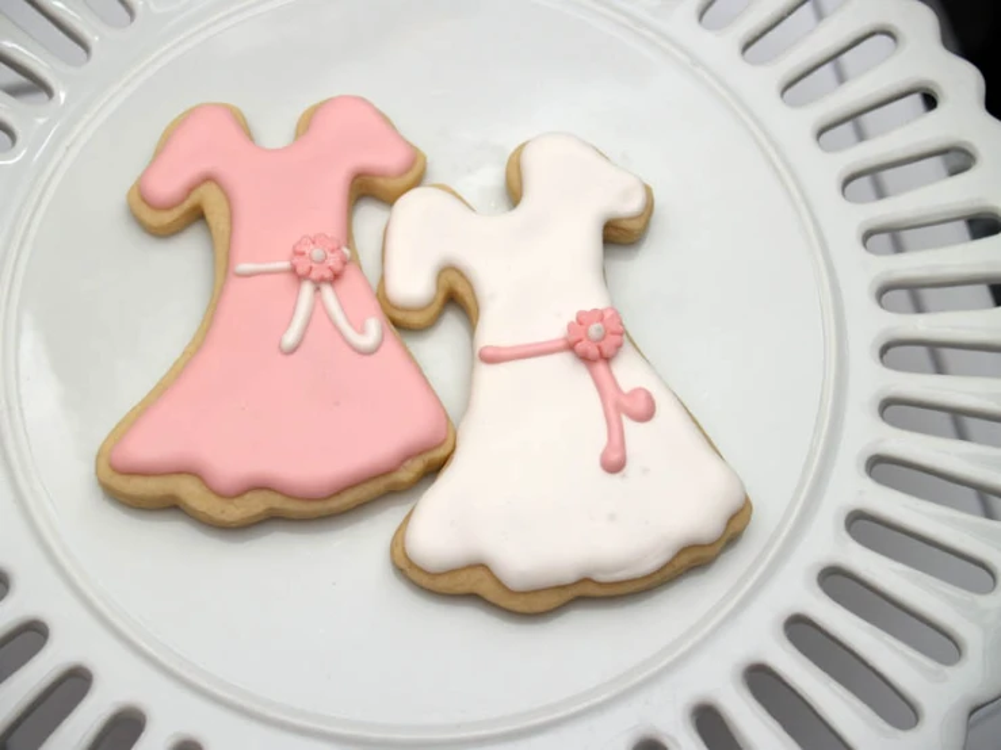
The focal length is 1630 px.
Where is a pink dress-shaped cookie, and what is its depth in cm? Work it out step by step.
Position in the image: (287, 320)
Edges: (283, 494), (320, 104)
Apparent size = sqrt((320 - 283)^2 + (494 - 104)^2) = 392 px
True size ≈ 8.3 cm
Distance from the camera = focal length * true size / apparent size = 1630 * 8.3 / 392 = 34.5 cm
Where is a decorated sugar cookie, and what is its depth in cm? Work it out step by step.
Position in the image: (550, 398)
Edges: (514, 155), (591, 593)
Apparent size = sqrt((591 - 514)^2 + (593 - 155)^2) = 445 px
True size ≈ 9.2 cm
Distance from the camera = focal length * true size / apparent size = 1630 * 9.2 / 445 = 33.7 cm
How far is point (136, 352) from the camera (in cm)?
35.3
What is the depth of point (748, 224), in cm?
37.0
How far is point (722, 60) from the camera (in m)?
0.389
